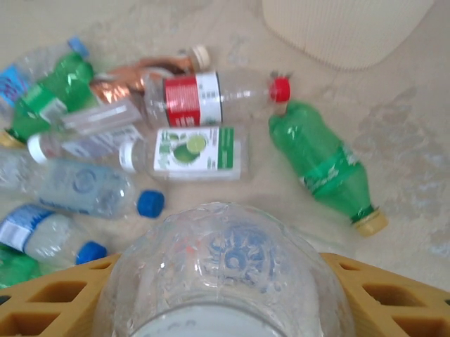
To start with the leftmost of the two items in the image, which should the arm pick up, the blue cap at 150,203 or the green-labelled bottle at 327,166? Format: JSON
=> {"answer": "the blue cap"}
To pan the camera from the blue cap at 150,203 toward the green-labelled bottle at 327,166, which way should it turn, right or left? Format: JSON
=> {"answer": "right"}
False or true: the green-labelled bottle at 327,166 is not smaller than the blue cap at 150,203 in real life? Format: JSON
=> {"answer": "true"}
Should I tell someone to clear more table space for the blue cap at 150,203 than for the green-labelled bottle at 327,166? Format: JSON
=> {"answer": "no"}
